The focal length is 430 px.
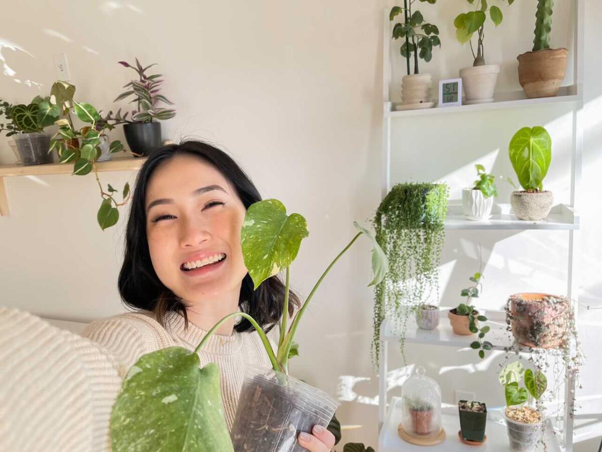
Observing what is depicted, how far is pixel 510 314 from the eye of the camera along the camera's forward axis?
1.45 metres

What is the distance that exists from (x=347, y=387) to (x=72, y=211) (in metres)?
1.72

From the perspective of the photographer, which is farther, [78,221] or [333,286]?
[78,221]

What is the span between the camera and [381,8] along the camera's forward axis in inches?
65.9

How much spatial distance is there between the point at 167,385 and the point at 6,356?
128 mm

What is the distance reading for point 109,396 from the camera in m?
0.42

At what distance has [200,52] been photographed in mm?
1959

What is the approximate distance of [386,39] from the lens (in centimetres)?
163

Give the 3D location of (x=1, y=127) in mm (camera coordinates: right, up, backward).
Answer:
(-1594, 524, -2272)

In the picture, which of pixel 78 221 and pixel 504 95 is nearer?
pixel 504 95

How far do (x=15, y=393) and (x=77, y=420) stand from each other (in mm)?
66

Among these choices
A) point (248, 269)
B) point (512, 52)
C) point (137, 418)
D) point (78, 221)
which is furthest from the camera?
point (78, 221)

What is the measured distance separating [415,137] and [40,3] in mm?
2045

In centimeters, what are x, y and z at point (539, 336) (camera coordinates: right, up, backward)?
(77, -35, -137)

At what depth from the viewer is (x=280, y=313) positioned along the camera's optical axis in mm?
1109

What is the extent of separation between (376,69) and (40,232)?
2.05m

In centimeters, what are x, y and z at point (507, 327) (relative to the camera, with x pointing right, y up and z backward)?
(70, -34, -145)

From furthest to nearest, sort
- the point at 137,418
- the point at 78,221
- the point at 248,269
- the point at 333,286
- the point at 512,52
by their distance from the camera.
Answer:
the point at 78,221
the point at 333,286
the point at 512,52
the point at 248,269
the point at 137,418

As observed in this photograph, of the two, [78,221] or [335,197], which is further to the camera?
[78,221]

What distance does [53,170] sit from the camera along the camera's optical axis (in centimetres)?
204

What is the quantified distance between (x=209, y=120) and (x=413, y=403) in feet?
4.87

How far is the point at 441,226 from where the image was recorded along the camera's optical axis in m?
1.45

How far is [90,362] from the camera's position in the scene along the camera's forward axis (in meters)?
0.41
